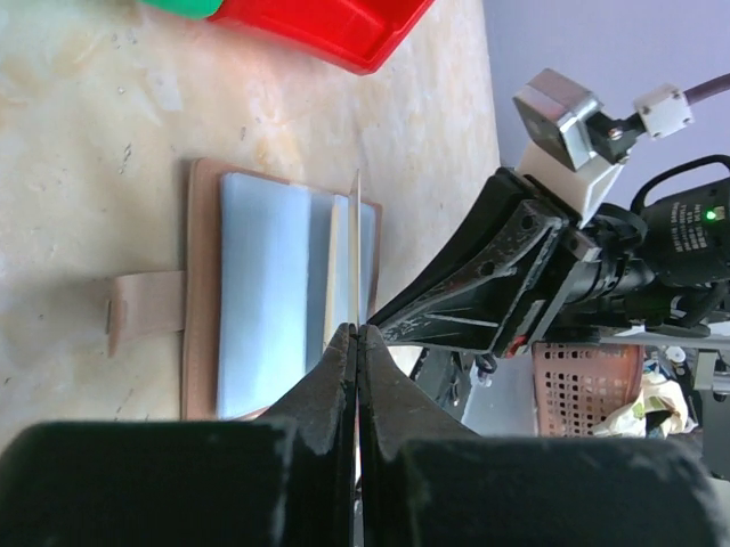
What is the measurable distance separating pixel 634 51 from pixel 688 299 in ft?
1.461

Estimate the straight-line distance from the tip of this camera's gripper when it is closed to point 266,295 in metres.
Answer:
0.071

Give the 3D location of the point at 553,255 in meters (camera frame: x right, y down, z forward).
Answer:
(0.106, -0.010, 0.277)

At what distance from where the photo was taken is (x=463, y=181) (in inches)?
20.88

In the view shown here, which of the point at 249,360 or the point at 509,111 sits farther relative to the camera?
the point at 509,111

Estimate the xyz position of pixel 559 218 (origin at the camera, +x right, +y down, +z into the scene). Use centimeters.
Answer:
(10.2, -2.9, 25.9)

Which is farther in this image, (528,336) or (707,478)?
(528,336)

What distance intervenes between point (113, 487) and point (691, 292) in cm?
38.6

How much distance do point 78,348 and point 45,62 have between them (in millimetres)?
82

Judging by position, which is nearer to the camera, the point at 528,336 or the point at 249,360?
the point at 249,360

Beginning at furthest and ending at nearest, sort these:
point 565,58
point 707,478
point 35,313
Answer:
point 565,58
point 35,313
point 707,478

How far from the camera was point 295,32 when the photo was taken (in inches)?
7.33

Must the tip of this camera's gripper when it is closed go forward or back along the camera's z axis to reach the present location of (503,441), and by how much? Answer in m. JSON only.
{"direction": "back", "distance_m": 0.116}

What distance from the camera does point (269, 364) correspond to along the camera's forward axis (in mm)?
211

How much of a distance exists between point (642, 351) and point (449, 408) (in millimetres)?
534

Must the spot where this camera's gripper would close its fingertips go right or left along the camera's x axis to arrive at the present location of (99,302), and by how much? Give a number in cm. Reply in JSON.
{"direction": "left", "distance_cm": 8.0}

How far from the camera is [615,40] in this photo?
64.0cm

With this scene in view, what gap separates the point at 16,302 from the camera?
0.129m

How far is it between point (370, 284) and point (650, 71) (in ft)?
1.851

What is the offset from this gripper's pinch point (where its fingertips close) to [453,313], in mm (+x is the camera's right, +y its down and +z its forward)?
(54, 5, 144)

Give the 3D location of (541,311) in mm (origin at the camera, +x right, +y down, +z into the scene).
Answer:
(103, 23, 290)

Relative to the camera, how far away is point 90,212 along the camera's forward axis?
14.8 centimetres

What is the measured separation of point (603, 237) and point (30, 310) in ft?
0.963

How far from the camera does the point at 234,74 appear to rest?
205 mm

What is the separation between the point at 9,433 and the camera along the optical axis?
12.7 centimetres

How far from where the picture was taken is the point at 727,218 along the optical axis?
10.08 inches

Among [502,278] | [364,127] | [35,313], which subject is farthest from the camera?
[364,127]
